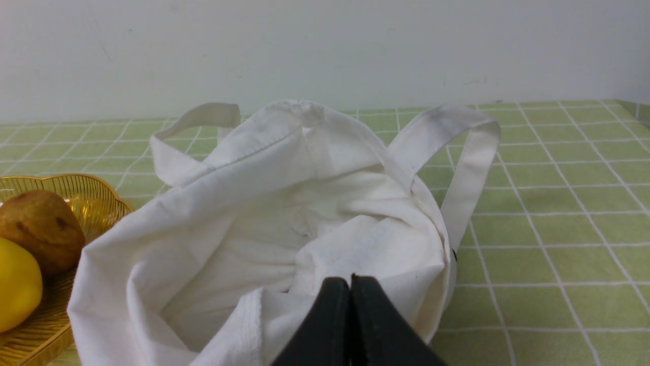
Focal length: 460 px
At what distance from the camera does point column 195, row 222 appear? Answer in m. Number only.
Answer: 0.287
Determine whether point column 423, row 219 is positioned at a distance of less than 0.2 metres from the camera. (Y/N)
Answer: N
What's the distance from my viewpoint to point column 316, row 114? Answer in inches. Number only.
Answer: 12.9
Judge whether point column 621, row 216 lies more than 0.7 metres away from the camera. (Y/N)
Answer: N
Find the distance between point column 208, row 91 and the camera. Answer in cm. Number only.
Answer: 60.9
